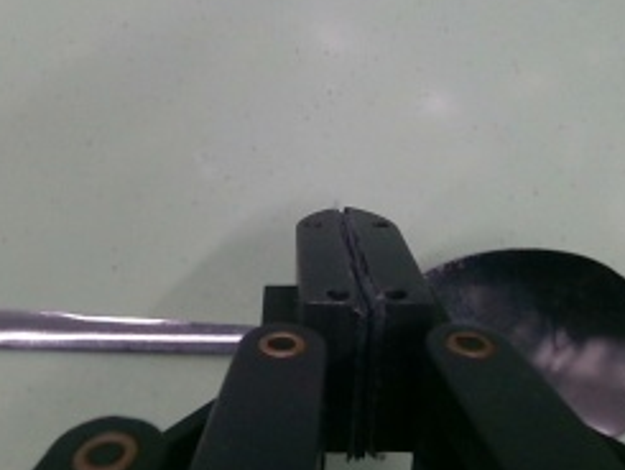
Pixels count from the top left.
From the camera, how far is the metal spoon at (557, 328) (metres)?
The camera is 0.093 m from the metal spoon at (557, 328).
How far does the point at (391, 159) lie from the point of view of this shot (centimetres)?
Roughly 13.0 cm from the viewpoint.
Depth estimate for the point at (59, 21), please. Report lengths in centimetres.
13.6 cm or so.
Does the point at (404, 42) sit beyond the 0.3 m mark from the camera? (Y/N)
N
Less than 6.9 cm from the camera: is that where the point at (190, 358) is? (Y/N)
N
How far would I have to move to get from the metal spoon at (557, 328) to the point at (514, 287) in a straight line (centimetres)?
About 0.9 cm.
